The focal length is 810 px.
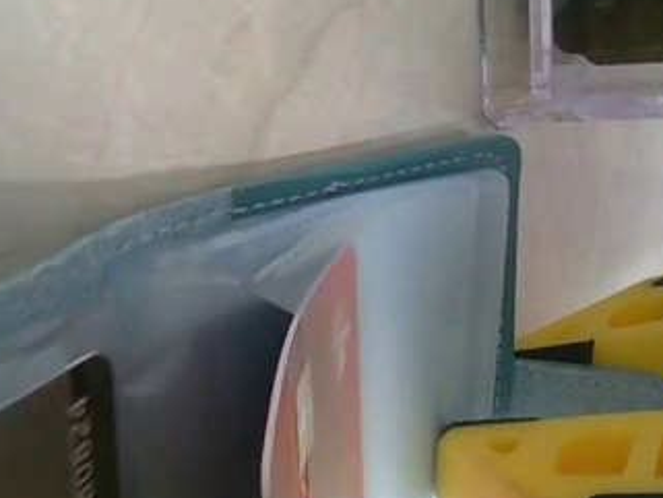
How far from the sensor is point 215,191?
96 millimetres

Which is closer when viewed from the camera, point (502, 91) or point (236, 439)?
point (236, 439)

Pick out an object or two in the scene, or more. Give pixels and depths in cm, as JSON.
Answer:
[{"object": "red credit card", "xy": [319, 401], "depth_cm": 10.3}, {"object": "card holder", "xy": [360, 187], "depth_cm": 11.2}]

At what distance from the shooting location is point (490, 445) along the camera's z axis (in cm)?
12.1

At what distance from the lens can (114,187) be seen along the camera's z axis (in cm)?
8.7

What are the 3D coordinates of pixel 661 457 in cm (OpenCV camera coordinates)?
(4.3, 2.7, 10.6)

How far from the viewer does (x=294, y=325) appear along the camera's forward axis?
0.318ft

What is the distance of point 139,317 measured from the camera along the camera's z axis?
0.090 meters

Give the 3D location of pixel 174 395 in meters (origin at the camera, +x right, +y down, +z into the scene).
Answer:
(-0.019, 0.017, 0.095)

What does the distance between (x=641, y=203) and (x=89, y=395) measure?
0.143 metres

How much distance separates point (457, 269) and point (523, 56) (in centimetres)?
3.9

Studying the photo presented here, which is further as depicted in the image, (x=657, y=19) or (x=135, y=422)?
(x=657, y=19)

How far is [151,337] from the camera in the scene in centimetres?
9.1

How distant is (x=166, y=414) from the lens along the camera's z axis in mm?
94

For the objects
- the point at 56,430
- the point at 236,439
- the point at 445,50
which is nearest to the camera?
the point at 56,430

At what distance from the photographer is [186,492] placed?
98 millimetres
